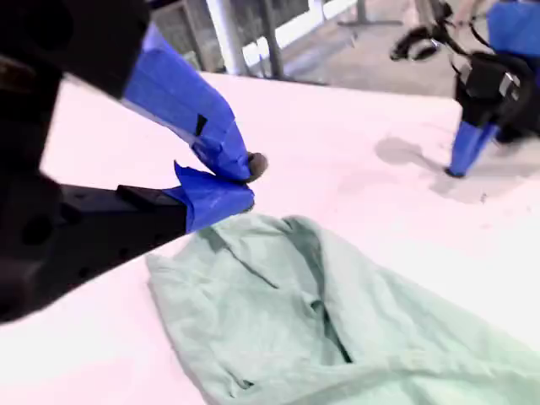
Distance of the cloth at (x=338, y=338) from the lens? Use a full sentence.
The cloth at (x=338, y=338) has a depth from the camera of 16.9 cm.
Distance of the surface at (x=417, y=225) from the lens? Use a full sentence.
The surface at (x=417, y=225) has a depth from the camera of 21.5 cm.
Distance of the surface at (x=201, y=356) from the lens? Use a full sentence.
The surface at (x=201, y=356) has a depth from the camera of 17.6 cm.
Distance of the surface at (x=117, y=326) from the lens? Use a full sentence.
The surface at (x=117, y=326) has a depth from the camera of 20.8 cm.
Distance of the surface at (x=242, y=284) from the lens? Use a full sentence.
The surface at (x=242, y=284) has a depth from the camera of 20.8 cm.
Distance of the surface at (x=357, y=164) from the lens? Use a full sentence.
The surface at (x=357, y=164) has a depth from the camera of 27.6 cm.
